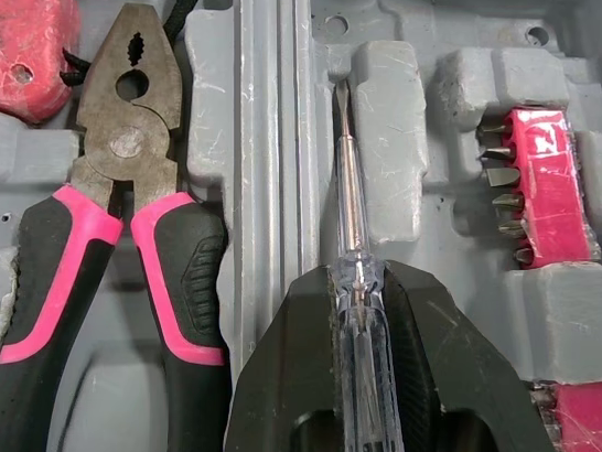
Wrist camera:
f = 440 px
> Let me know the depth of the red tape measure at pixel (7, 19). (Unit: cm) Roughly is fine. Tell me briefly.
Maybe 12cm.
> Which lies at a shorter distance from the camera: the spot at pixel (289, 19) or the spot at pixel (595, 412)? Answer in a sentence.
The spot at pixel (595, 412) is the nearer one.
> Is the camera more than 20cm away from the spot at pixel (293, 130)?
No
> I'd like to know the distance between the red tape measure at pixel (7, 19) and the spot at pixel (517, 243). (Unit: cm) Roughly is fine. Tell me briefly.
Around 15cm, point to point.
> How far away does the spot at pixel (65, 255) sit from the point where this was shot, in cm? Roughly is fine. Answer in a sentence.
It's about 10cm away.
